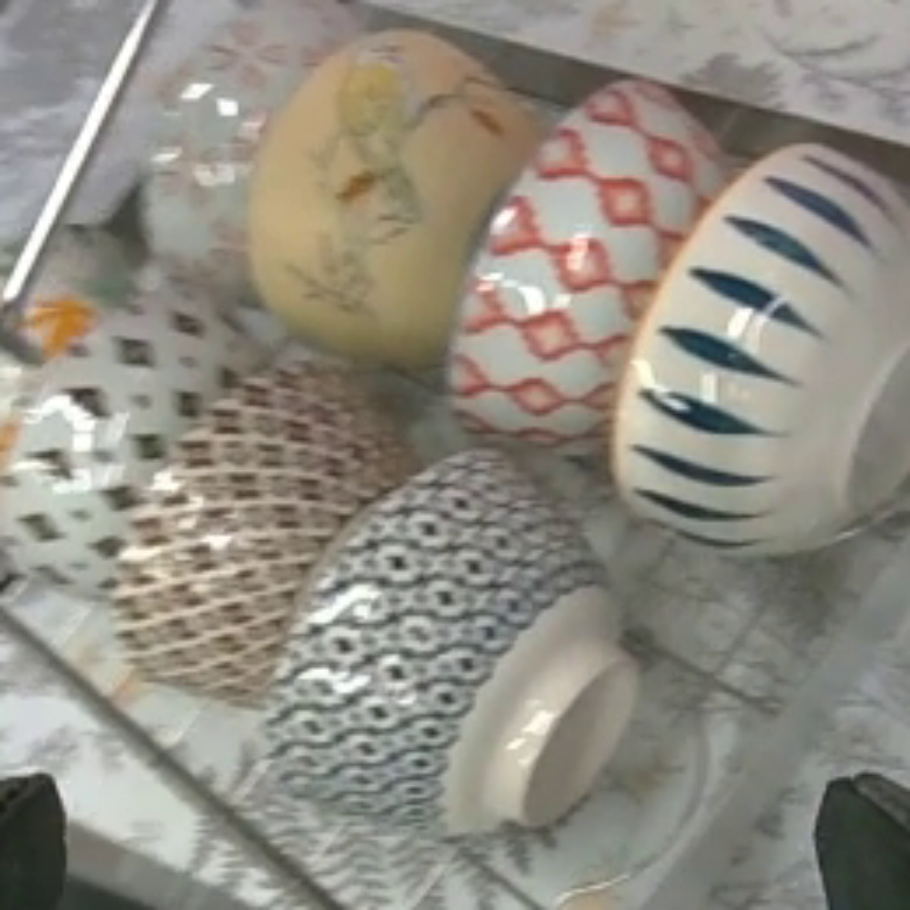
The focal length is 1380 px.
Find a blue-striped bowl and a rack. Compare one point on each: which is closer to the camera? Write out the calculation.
Blue-striped bowl: pixel (789, 372), depth: about 32.5 cm
Rack: pixel (757, 649), depth: about 43.8 cm
Comparison: 32.5 < 43.8
Closer: blue-striped bowl
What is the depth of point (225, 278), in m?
0.445
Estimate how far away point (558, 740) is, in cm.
35.2
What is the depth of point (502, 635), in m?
0.340
